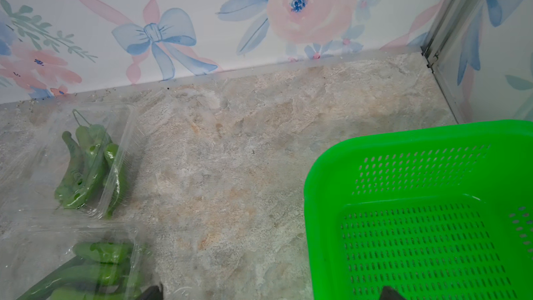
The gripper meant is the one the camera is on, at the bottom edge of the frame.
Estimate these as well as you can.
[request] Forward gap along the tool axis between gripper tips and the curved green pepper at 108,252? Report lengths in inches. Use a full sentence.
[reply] In the gripper's forward direction, the gap from the tips to the curved green pepper at 108,252 measures 5.4in.
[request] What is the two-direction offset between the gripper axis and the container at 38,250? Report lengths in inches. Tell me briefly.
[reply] It's 13.8in left and 6.1in down.
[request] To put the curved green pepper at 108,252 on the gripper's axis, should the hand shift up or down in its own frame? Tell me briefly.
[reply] You'd move down.
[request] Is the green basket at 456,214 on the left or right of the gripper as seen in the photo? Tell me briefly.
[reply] The green basket at 456,214 lies to the gripper's right.
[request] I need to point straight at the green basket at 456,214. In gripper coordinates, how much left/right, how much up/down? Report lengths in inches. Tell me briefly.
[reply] Move 9.1in right and 3.3in down.
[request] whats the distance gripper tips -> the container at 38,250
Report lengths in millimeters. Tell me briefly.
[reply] Measured from the fingertips, the container at 38,250 is 422mm away.
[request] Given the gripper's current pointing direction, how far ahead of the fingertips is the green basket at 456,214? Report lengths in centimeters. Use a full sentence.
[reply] The approach-axis offset between the TCP and the green basket at 456,214 is 16.9cm.
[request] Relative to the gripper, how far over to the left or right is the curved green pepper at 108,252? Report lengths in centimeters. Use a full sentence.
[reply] Measured sideways from the fingers, the position of the curved green pepper at 108,252 is 20.4cm left.
